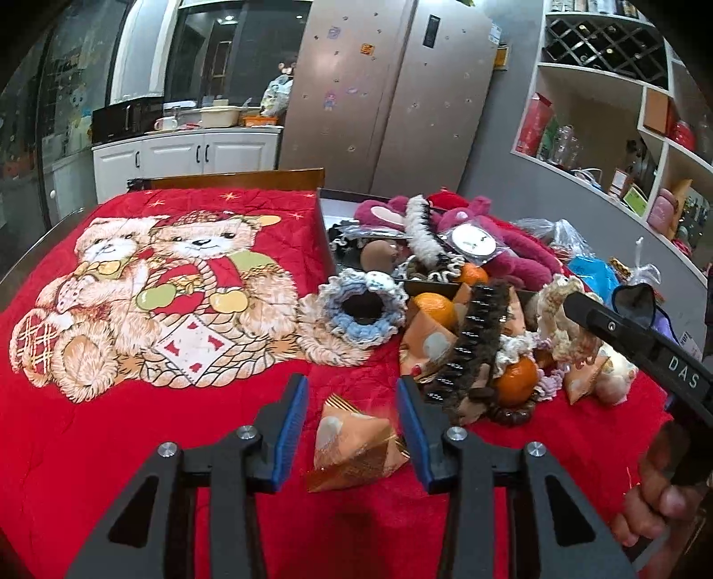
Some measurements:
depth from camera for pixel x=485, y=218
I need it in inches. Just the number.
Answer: 12
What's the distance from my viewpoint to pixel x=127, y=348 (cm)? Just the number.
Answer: 14
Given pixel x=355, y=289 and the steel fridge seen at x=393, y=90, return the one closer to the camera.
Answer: pixel x=355, y=289
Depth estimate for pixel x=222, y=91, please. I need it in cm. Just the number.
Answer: 132
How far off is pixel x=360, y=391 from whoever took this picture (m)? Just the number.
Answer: 0.17
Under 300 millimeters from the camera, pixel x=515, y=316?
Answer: Yes.
